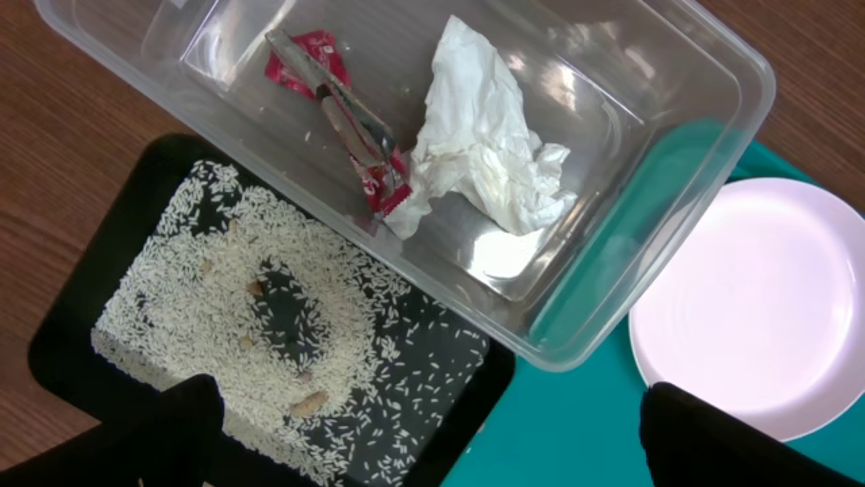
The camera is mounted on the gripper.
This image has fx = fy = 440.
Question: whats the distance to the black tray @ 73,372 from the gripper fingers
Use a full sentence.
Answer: Measured from the fingertips, the black tray @ 73,372 is 32.2 cm away.

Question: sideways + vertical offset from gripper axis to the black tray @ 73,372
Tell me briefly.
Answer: Shift 24.6 cm left and 13.7 cm down.

